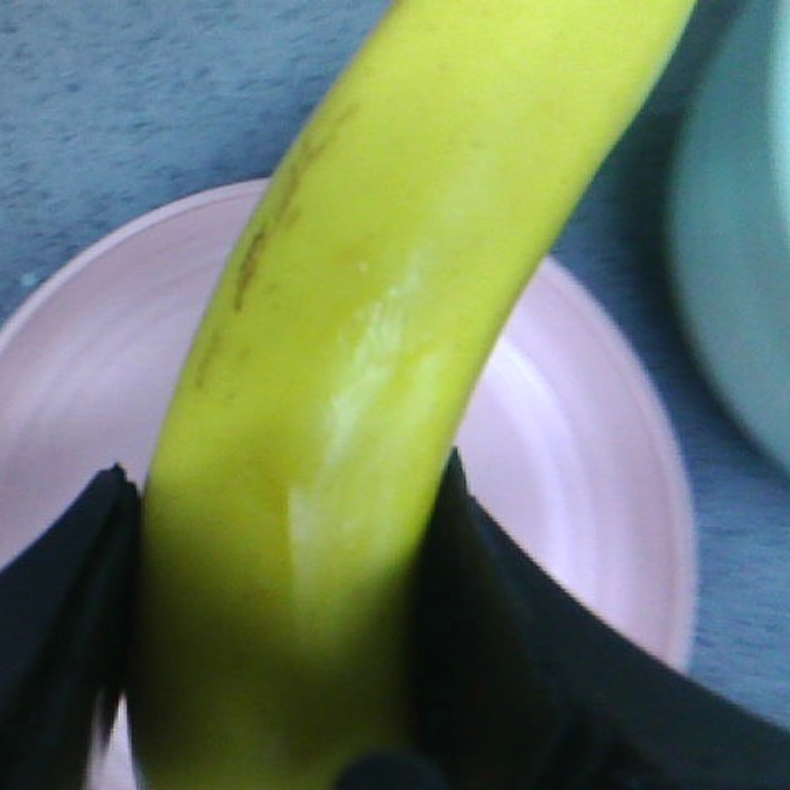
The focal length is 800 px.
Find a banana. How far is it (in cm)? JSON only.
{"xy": [404, 223], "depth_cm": 9.9}
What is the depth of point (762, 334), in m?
0.179
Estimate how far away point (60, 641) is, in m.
0.079
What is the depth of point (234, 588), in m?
0.099
